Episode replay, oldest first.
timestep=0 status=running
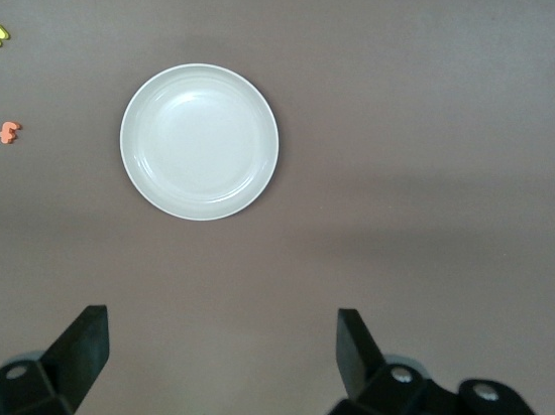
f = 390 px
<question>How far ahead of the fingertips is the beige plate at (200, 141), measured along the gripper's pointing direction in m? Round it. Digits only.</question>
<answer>0.36</answer>
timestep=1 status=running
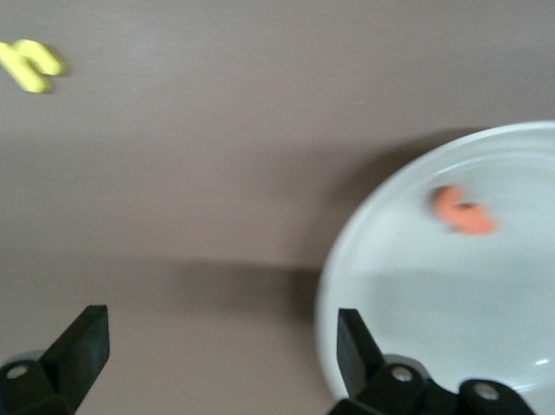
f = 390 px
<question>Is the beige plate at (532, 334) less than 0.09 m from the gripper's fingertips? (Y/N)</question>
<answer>N</answer>
